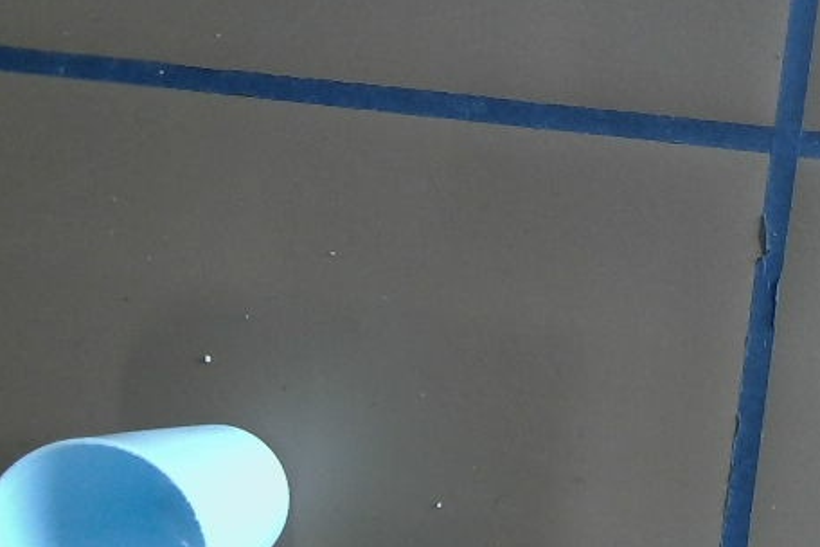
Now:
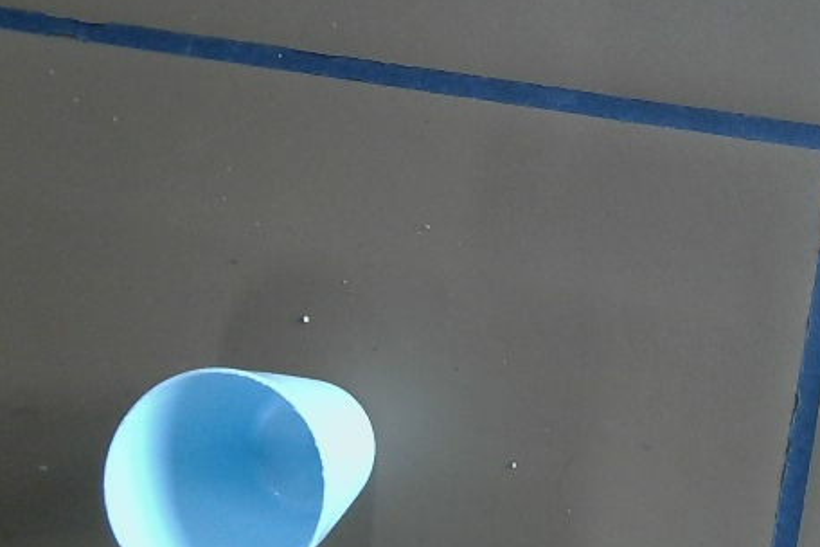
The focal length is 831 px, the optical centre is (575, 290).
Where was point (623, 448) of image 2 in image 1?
[555, 483]
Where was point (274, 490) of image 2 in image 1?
[185, 543]
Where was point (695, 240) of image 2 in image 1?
[622, 255]
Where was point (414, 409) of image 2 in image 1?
[330, 450]
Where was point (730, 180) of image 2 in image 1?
[658, 189]
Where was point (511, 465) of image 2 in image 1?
[437, 505]
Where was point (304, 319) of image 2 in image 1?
[207, 359]
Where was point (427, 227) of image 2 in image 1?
[332, 254]
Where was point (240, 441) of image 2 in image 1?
[143, 495]
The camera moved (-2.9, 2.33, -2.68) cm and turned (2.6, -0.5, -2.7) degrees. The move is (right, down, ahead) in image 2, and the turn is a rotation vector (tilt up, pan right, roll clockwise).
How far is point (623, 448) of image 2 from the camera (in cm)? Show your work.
Same point in image 1: (555, 483)
Lens distortion: small
With the camera's turn undone = (555, 483) rotated by (-2.6, 0.5, 2.7) degrees = (552, 522)
Disparity in y = 522 - 448 = 74 px
Pixels from centre = 522 - 290 = 232 px
Depth = (focal length · move down - pixels from centre · move ahead) / disparity = (831 · 2.33 - 232 · (-2.68)) / 74 = (1936.23 - (-621.76)) / 74 = 2557.99 / 74 = 34.6 cm
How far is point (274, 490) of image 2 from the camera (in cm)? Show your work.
Same point in image 1: (185, 543)
Lens distortion: small
With the camera's turn undone = (185, 543) rotated by (-2.6, 0.5, 2.7) degrees = (176, 565)
Disparity in x = 176 - 274 = -98 px
Pixels from centre = 176 - 575 = -399 px
Depth = (focal length · move right - pixels from centre · move ahead) / disparity = (831 · (-2.9) - (-399) · (-2.68)) / (-98) = (-2409.9 - 1069.32) / (-98) = -3479.22 / (-98) = 35.5 cm
